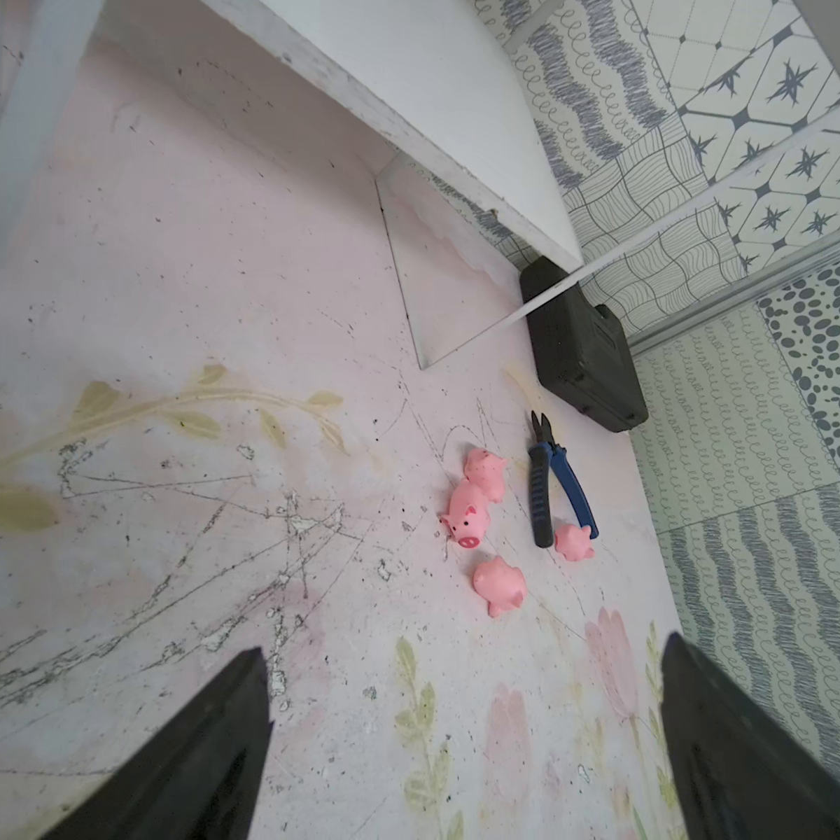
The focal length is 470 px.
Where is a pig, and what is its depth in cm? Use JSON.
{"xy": [498, 582], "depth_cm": 35.7}
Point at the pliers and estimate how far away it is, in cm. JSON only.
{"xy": [544, 453], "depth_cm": 50.9}
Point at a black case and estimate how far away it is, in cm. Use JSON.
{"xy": [582, 357], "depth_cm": 59.1}
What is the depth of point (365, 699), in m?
0.264
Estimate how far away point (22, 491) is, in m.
0.184
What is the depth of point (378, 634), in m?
0.286
